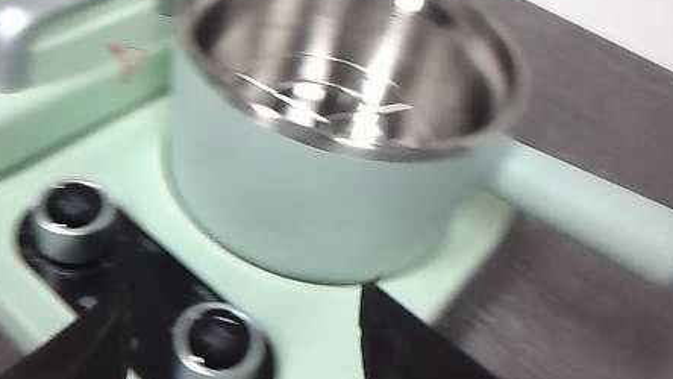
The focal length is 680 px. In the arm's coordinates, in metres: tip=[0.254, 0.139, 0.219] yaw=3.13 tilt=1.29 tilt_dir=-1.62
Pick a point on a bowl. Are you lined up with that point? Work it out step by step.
Bowl: pixel (346, 56)
Going straight down, the gripper lands: below the picture
Gap right in the picture ≈ 0.063 m
Gap up in the picture ≈ 0.236 m
Picture right, in the arm's axes = (cos(yaw), sin(yaw)) = (cos(3.13), sin(3.13)) = (-1.000, 0.012)
Picture up, in the arm's axes = (-sin(yaw), cos(yaw)) = (-0.012, -1.000)
Move = gap right × picture right + gap up × picture up = 0.063 × (-1.000, 0.012) + 0.236 × (-0.012, -1.000) = (-0.066, -0.235) m
Target = tip + move = (0.254, 0.139) + (-0.066, -0.235) = (0.188, -0.096) m
Distance to move = √((-0.066)² + (-0.235)²) = 0.244 m
Lined up (within 0.02 m)? 0.244 ≥ 0.02, so no
